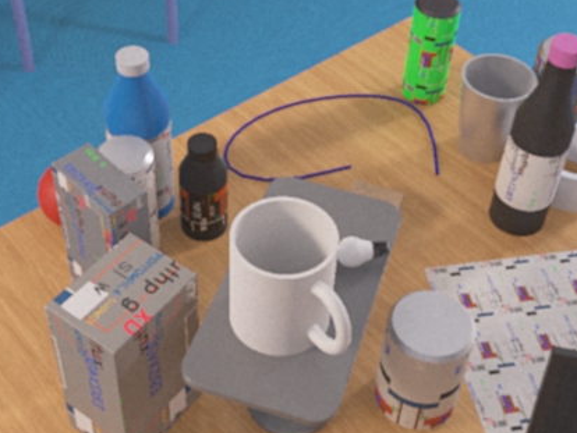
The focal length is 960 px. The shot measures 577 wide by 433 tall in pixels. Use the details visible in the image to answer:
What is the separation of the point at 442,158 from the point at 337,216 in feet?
1.079

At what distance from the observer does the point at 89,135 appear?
2277 millimetres

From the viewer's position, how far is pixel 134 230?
80.7 centimetres

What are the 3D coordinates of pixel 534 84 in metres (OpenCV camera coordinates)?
(0.265, -0.142, 1.034)

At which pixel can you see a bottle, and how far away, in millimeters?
[202,190], 943 millimeters

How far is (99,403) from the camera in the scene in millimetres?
772

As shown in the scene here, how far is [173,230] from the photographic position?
39.69 inches

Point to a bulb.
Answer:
(360, 251)

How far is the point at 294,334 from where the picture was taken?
69.4cm

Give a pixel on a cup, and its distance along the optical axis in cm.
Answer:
(487,112), 103.1 cm

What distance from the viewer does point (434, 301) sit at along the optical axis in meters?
0.819

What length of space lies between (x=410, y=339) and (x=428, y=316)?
0.029 metres

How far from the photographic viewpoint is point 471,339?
0.796 metres

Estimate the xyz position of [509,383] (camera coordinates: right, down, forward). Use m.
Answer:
(0.203, 0.153, 0.897)

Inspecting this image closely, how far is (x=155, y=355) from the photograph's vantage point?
2.482ft
